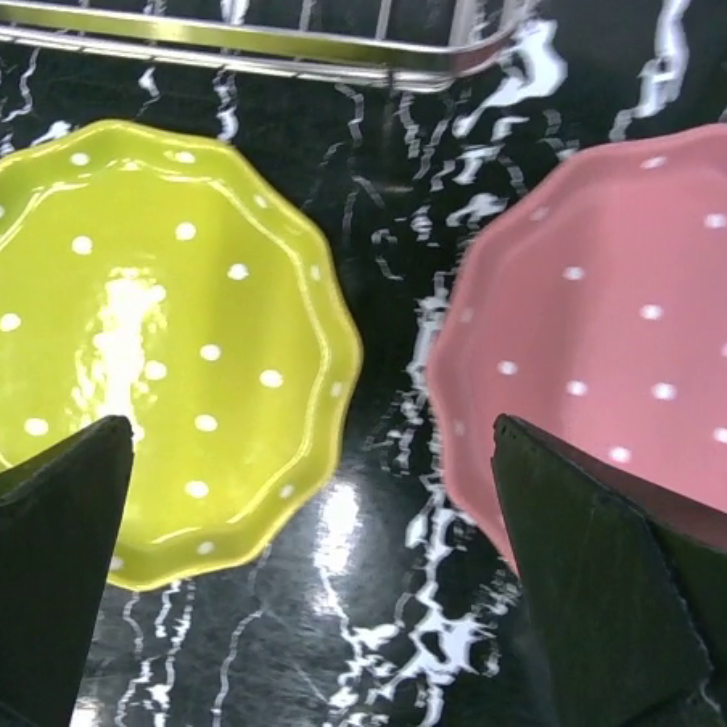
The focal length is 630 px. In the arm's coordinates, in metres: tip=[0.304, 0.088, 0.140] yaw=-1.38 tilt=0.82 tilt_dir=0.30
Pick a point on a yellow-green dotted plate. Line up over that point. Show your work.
Yellow-green dotted plate: at (123, 272)
Going straight down, the gripper lands at: (343, 381)
Error right in the picture ≈ -0.097 m
Error up in the picture ≈ 0.046 m
Picture right, in the arm's axes = (cos(yaw), sin(yaw)) = (cos(-1.38), sin(-1.38)) = (0.190, -0.982)
Picture up, in the arm's axes = (-sin(yaw), cos(yaw)) = (0.982, 0.190)
Move = error right * picture right + error up * picture up = -0.097 * (0.190, -0.982) + 0.046 * (0.982, 0.190) = (0.027, 0.104) m
Target = tip + move = (0.304, 0.088) + (0.027, 0.104) = (0.331, 0.192) m
Length of the move = sqrt(0.027^2 + 0.104^2) = 0.107 m
Already lined up (within 0.02 m)? 0.107 >= 0.02, so no
